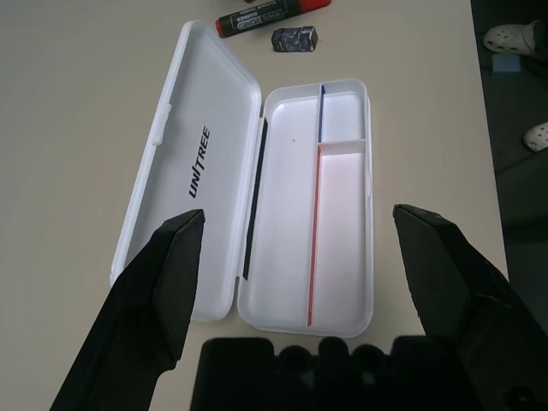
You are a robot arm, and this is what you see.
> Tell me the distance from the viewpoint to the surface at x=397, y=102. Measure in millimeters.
roughly 267 millimeters
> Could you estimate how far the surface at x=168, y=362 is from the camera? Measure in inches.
roughly 3.6 inches
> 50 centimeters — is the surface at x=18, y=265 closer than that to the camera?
yes
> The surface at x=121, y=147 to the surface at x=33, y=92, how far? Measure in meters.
roughly 0.180 meters
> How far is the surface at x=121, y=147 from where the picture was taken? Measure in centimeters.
roughly 32.4 centimeters
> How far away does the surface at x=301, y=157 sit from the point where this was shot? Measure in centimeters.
roughly 26.7 centimeters
